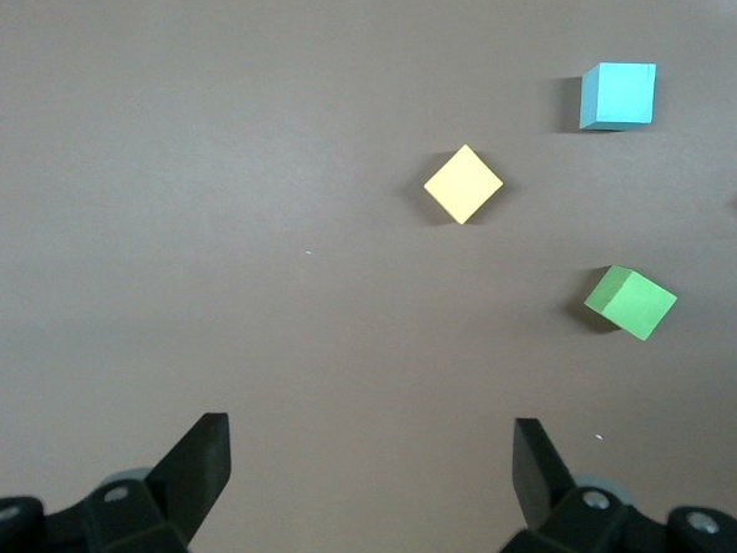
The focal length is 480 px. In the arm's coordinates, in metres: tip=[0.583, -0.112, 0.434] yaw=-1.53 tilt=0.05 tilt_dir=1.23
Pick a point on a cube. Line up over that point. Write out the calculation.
Cube: pixel (463, 184)
Spot straight below the gripper: (409, 284)
Gap right in the picture ≈ 0.063 m
Gap up in the picture ≈ 0.116 m
Picture right, in the arm's axes = (cos(yaw), sin(yaw)) = (cos(-1.53), sin(-1.53)) = (0.041, -0.999)
Picture up, in the arm's axes = (-sin(yaw), cos(yaw)) = (0.999, 0.041)
Move = gap right × picture right + gap up × picture up = 0.063 × (0.041, -0.999) + 0.116 × (0.999, 0.041) = (0.118, -0.058) m
New position = tip + move = (0.583, -0.112) + (0.118, -0.058) = (0.701, -0.170) m
Length of the move = √(0.118² + (-0.058)²) = 0.131 m
Lined up before the move (within 0.02 m)? 0.131 ≥ 0.02, so no
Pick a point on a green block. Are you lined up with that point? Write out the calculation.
Green block: pixel (626, 298)
Spot straight below the gripper: (409, 284)
Gap right in the picture ≈ 0.239 m
Gap up in the picture ≈ -0.011 m
Picture right, in the arm's axes = (cos(yaw), sin(yaw)) = (cos(-1.53), sin(-1.53)) = (0.041, -0.999)
Picture up, in the arm's axes = (-sin(yaw), cos(yaw)) = (0.999, 0.041)
Move = gap right × picture right + gap up × picture up = 0.239 × (0.041, -0.999) + (-0.011) × (0.999, 0.041) = (-0.001, -0.239) m
New position = tip + move = (0.583, -0.112) + (-0.001, -0.239) = (0.582, -0.351) m
Length of the move = √((-0.001)² + (-0.239)²) = 0.239 m
Lined up (within 0.02 m)? 0.239 ≥ 0.02, so no
